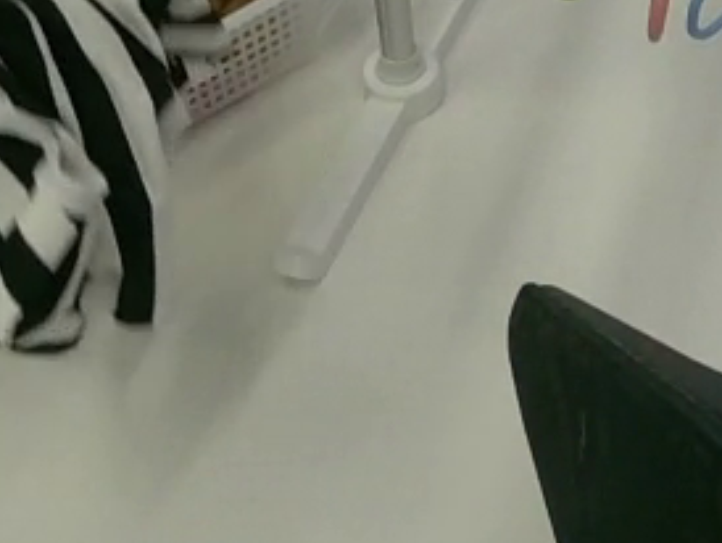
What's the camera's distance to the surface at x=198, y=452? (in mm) It's roughly 621 mm from the lens.
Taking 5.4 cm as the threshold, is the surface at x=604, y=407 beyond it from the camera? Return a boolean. true
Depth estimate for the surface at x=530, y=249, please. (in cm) 67.1 cm from the camera.
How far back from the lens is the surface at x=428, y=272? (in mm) Looks like 671 mm.
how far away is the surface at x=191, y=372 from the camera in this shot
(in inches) The surface at x=191, y=372 sits about 25.8 in away.
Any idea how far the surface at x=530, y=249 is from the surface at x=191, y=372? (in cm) It comes to 22.8 cm.
